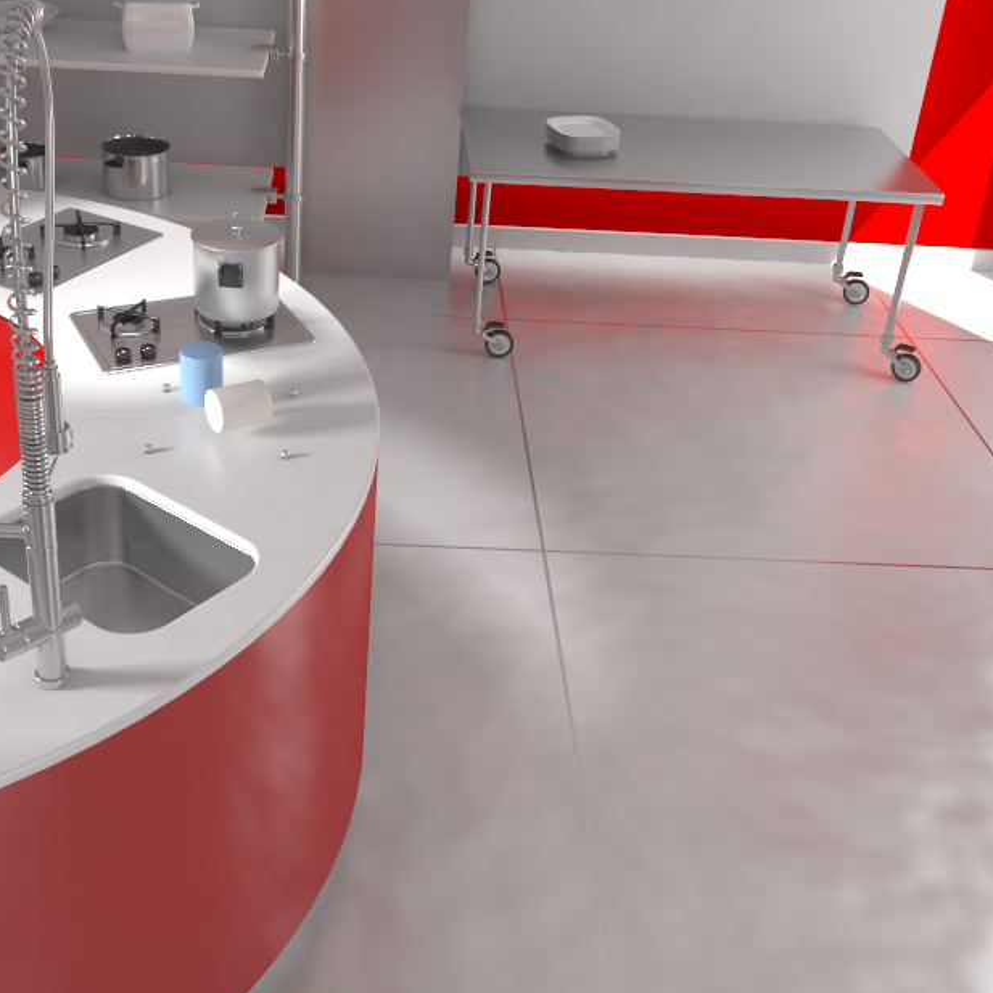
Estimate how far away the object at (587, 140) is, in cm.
486.4
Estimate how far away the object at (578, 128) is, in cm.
484.9
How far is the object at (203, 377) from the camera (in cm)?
270.9
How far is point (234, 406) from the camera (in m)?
2.585
